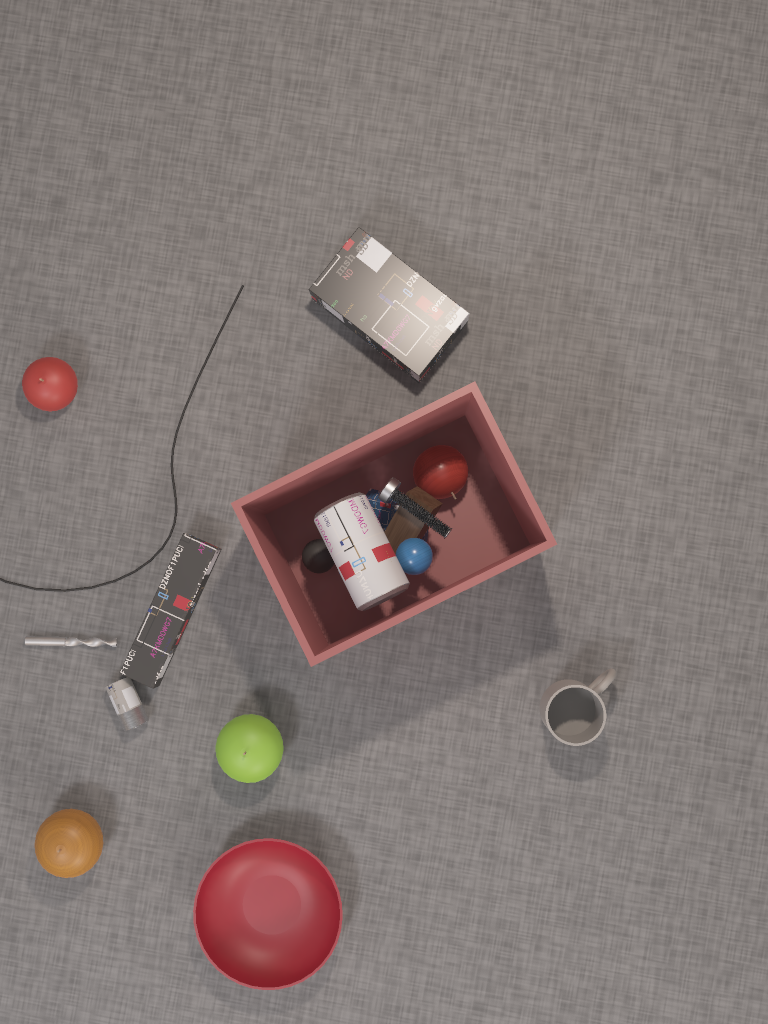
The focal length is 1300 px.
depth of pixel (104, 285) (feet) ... 5.5
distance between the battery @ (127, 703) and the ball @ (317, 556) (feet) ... 1.0
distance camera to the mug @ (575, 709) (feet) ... 5.3
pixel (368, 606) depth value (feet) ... 4.8
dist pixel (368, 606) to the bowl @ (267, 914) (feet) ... 1.5
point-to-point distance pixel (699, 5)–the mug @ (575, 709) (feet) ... 3.0
